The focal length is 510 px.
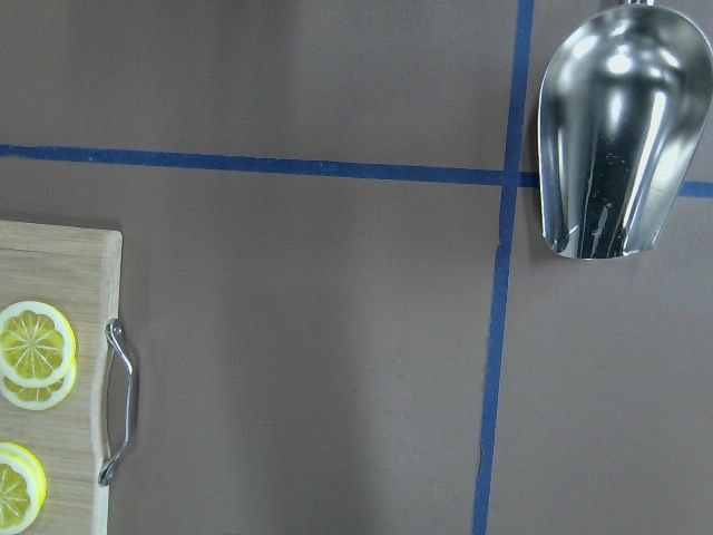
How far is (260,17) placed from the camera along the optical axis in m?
0.345

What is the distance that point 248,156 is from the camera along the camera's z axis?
0.352 meters

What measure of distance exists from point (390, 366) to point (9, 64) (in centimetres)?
34.0

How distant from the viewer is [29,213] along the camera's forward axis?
0.365m

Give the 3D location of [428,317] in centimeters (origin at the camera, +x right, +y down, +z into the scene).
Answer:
(4.8, 3.5, 35.0)

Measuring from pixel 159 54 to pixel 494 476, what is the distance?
1.211 ft

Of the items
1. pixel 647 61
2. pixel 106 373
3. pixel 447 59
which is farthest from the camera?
pixel 106 373

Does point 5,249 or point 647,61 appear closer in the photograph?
point 647,61

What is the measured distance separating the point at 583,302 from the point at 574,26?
180 mm

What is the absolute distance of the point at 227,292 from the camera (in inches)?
14.13

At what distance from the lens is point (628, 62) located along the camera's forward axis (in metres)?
0.300

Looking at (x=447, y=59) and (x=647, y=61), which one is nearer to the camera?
(x=647, y=61)

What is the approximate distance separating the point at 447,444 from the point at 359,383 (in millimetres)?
73

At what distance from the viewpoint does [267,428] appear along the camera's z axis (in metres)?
0.363

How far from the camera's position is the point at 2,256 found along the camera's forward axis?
35.5 centimetres

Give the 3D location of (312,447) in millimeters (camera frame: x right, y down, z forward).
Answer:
(-32, 127, 362)

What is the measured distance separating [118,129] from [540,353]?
327 mm

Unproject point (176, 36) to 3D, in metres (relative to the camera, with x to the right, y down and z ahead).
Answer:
(-0.124, -0.156, 0.350)

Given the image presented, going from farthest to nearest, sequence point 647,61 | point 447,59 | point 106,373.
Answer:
point 106,373, point 447,59, point 647,61

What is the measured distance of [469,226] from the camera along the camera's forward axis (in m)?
0.345

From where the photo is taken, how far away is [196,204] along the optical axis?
0.357 meters

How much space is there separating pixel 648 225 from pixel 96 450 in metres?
0.396
